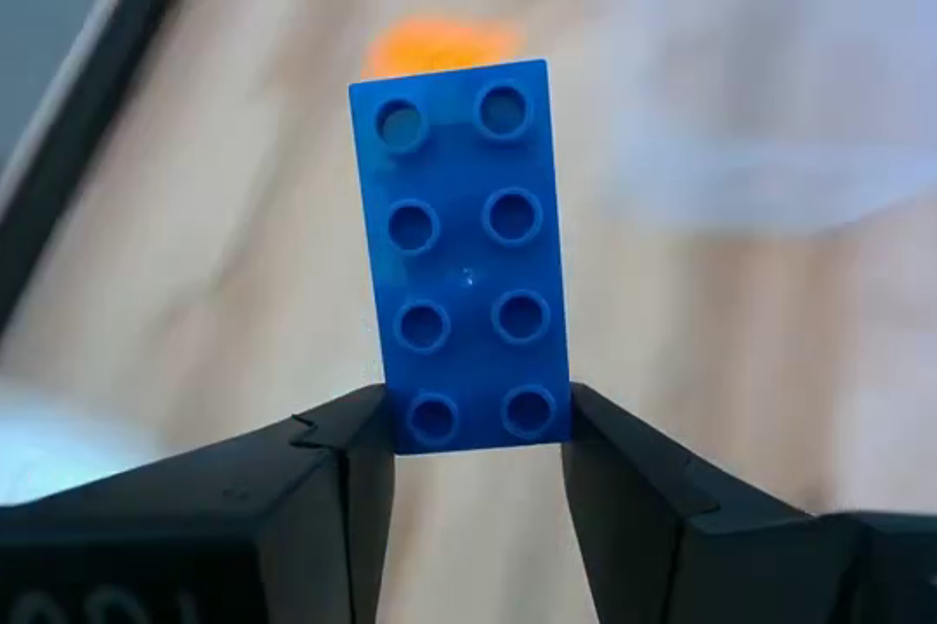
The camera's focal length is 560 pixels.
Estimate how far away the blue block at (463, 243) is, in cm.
9.7
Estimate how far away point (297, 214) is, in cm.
30.3
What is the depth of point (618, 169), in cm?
30.4
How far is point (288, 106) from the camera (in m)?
0.323
